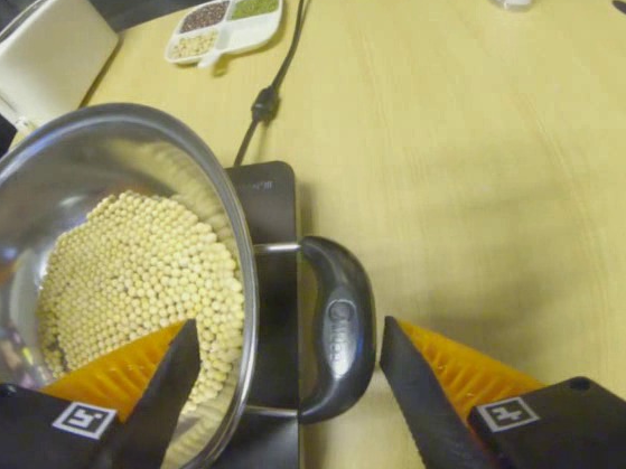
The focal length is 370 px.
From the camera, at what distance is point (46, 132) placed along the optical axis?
194mm

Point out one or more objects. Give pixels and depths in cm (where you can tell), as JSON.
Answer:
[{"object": "cooktop", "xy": [268, 190], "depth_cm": 21.9}, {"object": "round wooden table", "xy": [521, 161], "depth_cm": 24.6}, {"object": "beans", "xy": [139, 274]}, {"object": "pot", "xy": [63, 175], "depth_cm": 21.7}]

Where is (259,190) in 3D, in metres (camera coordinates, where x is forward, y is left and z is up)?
(0.221, 0.033, 0.031)

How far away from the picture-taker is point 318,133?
0.296m

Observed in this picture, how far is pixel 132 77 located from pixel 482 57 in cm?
43.0

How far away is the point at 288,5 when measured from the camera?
38.7 centimetres

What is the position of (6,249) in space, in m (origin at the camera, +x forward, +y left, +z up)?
(0.216, 0.248, -0.026)

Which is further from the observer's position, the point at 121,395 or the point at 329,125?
the point at 329,125

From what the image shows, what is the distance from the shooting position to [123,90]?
0.388 meters

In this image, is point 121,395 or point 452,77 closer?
point 121,395

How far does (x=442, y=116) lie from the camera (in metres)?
0.274

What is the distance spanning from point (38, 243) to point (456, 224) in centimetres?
32.4

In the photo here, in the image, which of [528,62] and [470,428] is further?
[528,62]

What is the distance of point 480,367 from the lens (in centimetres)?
10.7

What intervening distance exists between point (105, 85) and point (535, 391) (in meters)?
0.560

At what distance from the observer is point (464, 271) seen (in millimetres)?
230

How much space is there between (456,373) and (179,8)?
72.2cm

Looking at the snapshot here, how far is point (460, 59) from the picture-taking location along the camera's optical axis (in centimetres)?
29.3
